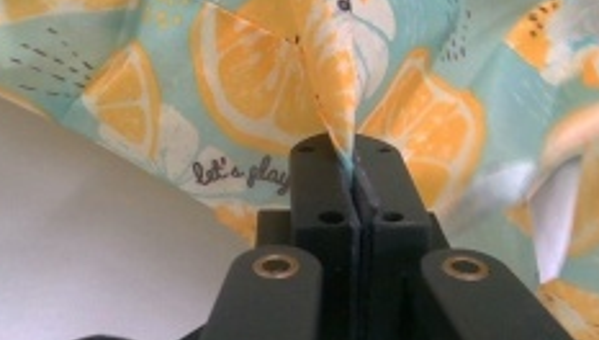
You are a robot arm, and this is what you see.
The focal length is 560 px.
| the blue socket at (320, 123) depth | no blue socket visible |
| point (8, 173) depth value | 17.4 centimetres |
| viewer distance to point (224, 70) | 13.2 centimetres |
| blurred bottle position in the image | no blurred bottle in view |
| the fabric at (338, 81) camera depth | 10.7 centimetres |
